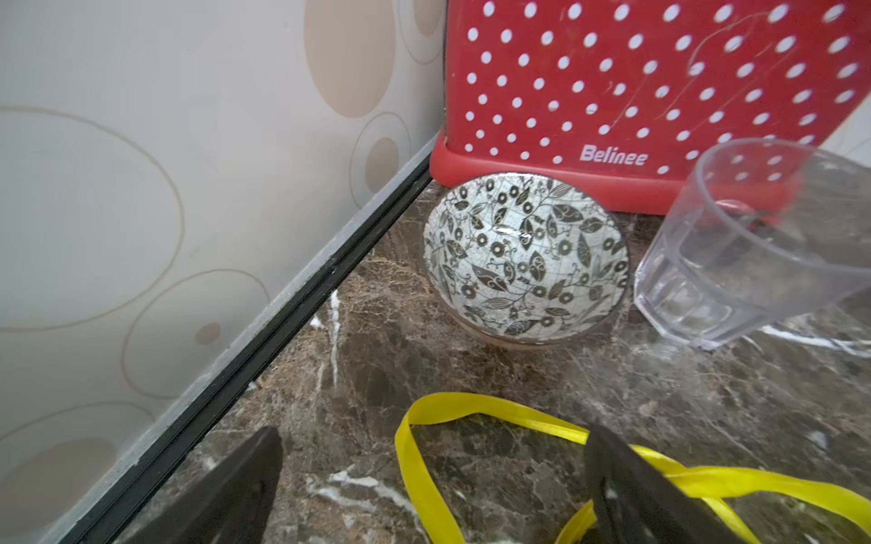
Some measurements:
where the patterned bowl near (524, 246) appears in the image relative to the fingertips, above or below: above
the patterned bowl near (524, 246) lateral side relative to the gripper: right
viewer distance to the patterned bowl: 22.5 cm
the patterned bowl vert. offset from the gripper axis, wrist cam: up by 0.2 cm
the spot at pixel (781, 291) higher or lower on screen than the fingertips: higher
